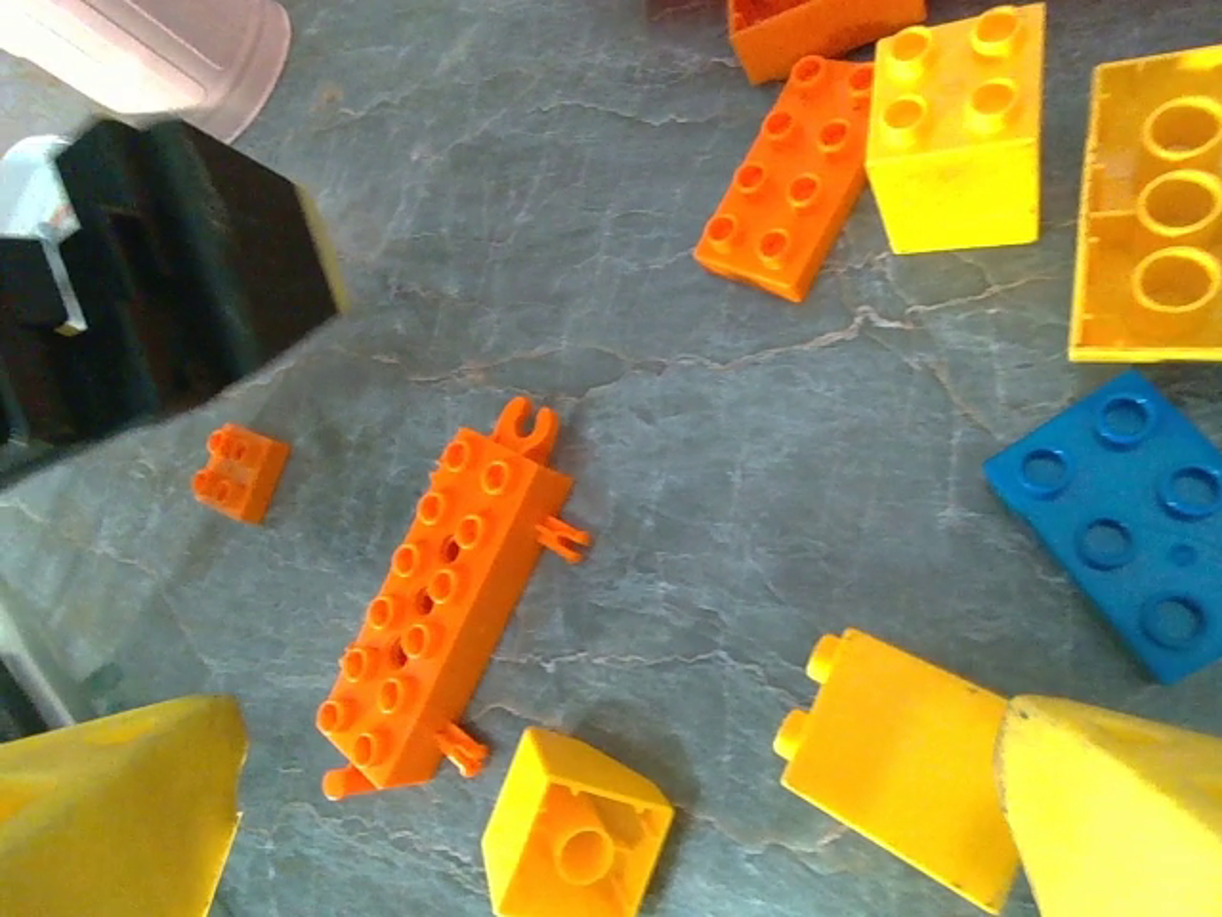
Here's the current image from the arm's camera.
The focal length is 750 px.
Operator: Rotate this picture by 180°. Which side is the blue brick @ (1114, 482) on relative to the orange brick @ (774, 228), right or left?
Robot: left
Operator: If a sideways scanning beam hits the blue brick @ (1114, 482) after the orange brick @ (774, 228), is it travelling toward the right or left?
Robot: right
